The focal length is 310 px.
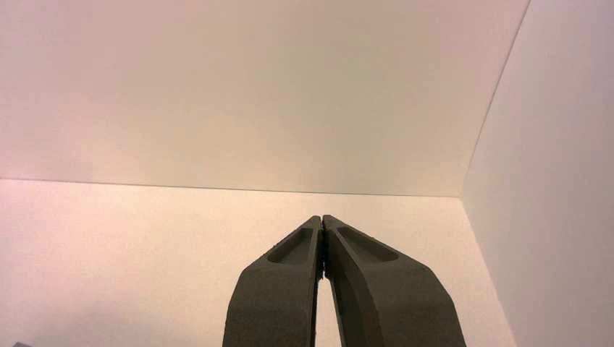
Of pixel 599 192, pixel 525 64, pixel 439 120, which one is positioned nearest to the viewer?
pixel 599 192

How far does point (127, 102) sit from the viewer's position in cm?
62.0

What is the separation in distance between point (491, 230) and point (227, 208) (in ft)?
1.686

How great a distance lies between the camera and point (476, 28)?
471 millimetres

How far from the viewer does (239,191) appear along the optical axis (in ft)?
2.296

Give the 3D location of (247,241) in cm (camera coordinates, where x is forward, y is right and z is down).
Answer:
(58.8, -11.0, 12.9)

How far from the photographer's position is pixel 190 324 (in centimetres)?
46.7

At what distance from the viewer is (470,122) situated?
1.826ft

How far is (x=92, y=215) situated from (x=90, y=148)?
0.526 feet

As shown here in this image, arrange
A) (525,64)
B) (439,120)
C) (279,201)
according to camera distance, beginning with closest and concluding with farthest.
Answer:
(525,64) < (439,120) < (279,201)

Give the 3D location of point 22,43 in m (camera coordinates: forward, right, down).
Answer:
(0.576, -0.532, -0.247)

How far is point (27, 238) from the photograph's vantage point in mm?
615

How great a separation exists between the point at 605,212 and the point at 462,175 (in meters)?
0.277

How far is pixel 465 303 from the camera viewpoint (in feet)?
1.565

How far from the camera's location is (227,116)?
2.000 feet

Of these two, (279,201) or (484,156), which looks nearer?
(484,156)

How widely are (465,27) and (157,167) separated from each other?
66.9cm

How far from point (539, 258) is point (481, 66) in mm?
309

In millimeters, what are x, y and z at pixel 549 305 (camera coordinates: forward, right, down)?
(420, 337, 181)

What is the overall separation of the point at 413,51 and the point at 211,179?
48.7 centimetres

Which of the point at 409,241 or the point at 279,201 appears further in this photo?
the point at 279,201

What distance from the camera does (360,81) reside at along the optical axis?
0.537 m

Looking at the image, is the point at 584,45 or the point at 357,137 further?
the point at 357,137
